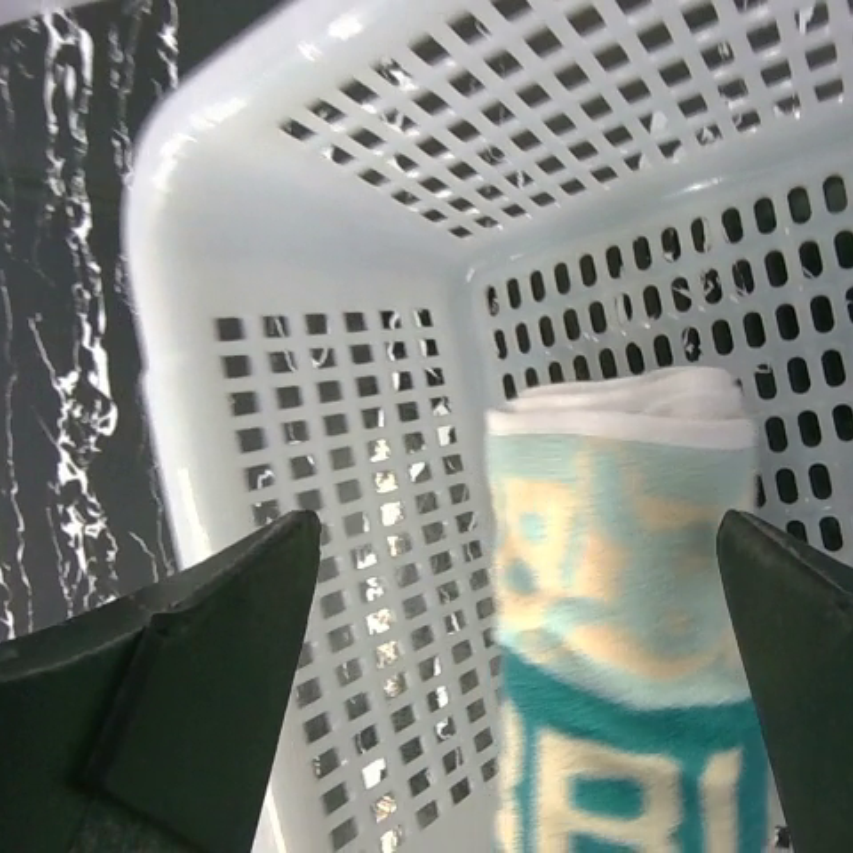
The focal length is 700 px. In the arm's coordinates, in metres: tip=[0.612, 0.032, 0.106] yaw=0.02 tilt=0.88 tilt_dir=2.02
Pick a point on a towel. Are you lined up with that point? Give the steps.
Towel: pixel (631, 729)
Spot straight below the gripper: (545, 512)
Error right in the picture ≈ 0.021 m
Error up in the picture ≈ -0.048 m
Picture right, in the arm's axes = (cos(yaw), sin(yaw)) = (cos(0.02), sin(0.02)) = (1.000, 0.020)
Picture up, in the arm's axes = (-sin(yaw), cos(yaw)) = (-0.020, 1.000)
Move = error right · picture right + error up · picture up = 0.021 · (1.000, 0.020) + (-0.048) · (-0.020, 1.000) = (0.022, -0.048) m
New position = tip + move = (0.612, 0.032) + (0.022, -0.048) = (0.634, -0.016) m
Distance to move = √(0.022² + (-0.048)²) = 0.053 m
Lined up (within 0.02 m)? 0.053 ≥ 0.02, so no
